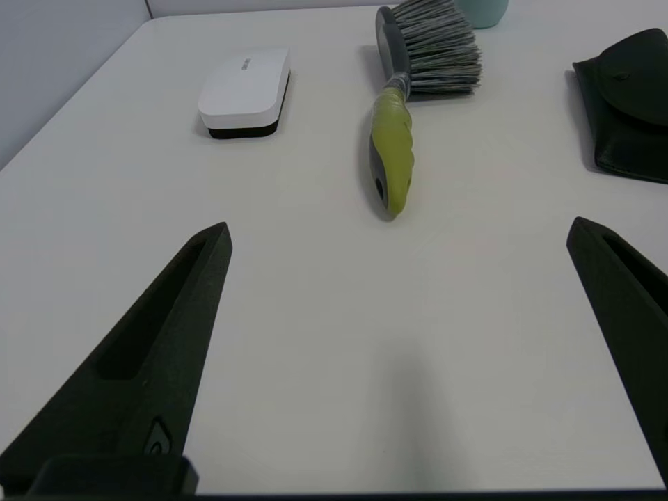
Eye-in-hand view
From this vantage point, how far off is the brush at column 400, row 110, in centimeters?
Answer: about 30.5 cm
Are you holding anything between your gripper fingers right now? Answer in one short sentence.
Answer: No, there is nothing between my gripper fingers.
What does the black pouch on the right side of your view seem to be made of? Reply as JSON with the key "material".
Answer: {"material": "leather or imitation leather"}
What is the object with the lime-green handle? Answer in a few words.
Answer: A cleaning brush
